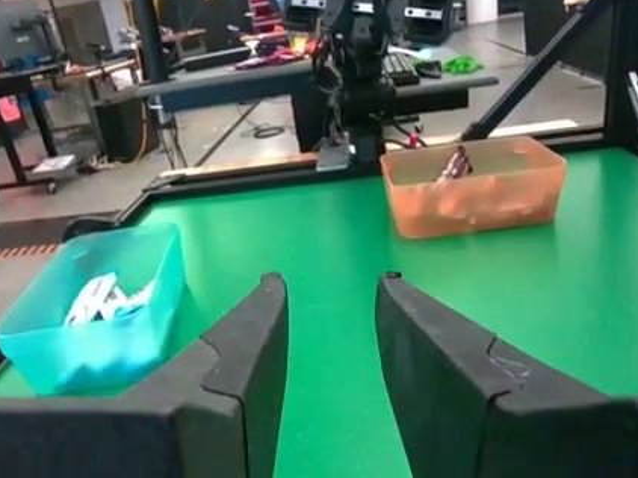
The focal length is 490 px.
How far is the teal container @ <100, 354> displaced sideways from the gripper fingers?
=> 157mm to the left
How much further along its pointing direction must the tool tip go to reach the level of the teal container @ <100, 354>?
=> 221mm
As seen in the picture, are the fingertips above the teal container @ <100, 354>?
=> yes
